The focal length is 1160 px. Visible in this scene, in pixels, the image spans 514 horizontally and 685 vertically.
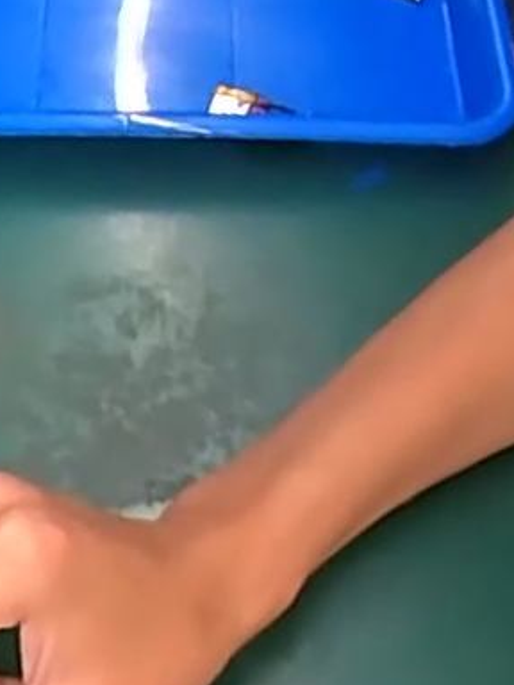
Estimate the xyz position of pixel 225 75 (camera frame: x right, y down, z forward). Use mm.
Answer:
(-14, -121, 520)

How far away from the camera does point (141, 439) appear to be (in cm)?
43.7

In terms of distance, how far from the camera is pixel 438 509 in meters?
0.423

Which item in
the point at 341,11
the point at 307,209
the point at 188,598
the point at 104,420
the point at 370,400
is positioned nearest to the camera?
the point at 188,598

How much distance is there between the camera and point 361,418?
1.261 ft

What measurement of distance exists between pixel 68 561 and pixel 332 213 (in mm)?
233

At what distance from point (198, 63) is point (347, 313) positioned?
139 millimetres

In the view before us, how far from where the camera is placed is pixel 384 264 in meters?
0.490

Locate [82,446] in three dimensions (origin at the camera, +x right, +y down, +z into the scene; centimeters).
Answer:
(-6.5, 3.8, 43.3)

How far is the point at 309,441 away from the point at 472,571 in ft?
0.281

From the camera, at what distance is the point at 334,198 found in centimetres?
50.1

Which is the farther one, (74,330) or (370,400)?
(74,330)

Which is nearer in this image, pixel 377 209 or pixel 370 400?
pixel 370 400

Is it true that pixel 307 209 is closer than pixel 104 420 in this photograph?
No

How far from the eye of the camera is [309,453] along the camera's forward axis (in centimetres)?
37.9

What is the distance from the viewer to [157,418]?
0.443 meters

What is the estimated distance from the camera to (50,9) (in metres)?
0.524

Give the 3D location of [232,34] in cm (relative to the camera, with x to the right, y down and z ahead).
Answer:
(-1.1, -14.4, 53.8)

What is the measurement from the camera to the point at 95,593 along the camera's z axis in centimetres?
32.0

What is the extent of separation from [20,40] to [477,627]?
1.030 feet

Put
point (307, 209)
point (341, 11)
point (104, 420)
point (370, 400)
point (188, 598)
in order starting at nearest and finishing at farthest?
1. point (188, 598)
2. point (370, 400)
3. point (104, 420)
4. point (307, 209)
5. point (341, 11)

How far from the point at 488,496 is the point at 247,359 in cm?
10.5

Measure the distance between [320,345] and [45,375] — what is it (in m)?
0.110
